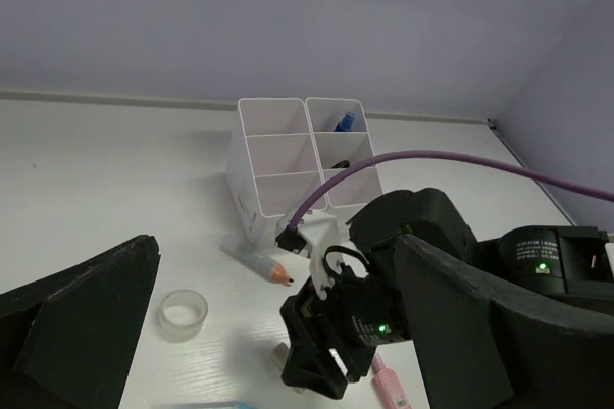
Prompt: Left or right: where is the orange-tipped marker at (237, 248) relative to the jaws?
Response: left

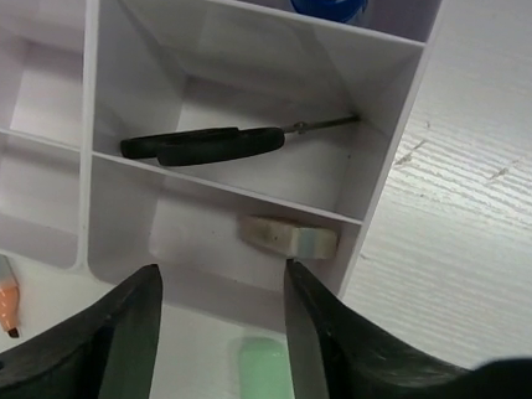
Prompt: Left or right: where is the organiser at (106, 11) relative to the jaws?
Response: left

